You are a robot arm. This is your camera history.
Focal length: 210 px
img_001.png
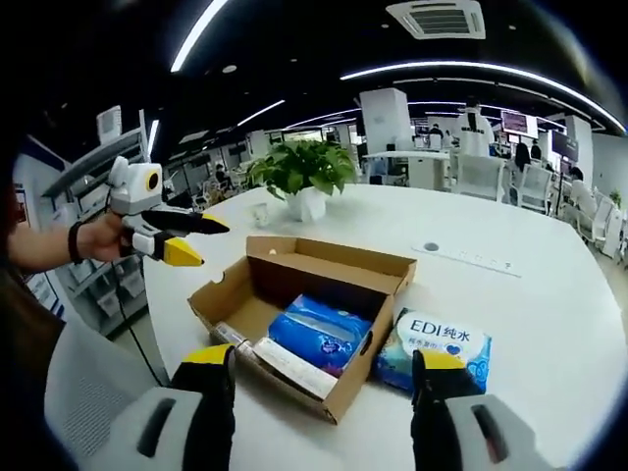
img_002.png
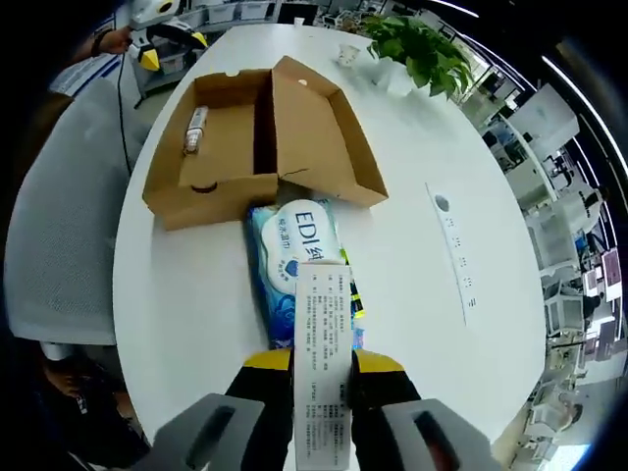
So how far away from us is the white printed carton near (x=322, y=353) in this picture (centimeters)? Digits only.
8.7

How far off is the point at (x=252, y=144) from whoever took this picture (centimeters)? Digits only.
29.7

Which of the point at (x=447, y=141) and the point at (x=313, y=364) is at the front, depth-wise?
point at (x=313, y=364)

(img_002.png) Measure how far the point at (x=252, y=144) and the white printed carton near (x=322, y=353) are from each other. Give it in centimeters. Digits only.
33.0

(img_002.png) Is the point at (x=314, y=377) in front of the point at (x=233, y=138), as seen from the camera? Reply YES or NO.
YES.

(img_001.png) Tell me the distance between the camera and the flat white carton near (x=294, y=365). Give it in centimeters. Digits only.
20.2

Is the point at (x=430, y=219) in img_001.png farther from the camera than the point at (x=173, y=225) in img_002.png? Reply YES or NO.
YES.

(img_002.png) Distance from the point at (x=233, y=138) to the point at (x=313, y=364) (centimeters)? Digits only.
35.6

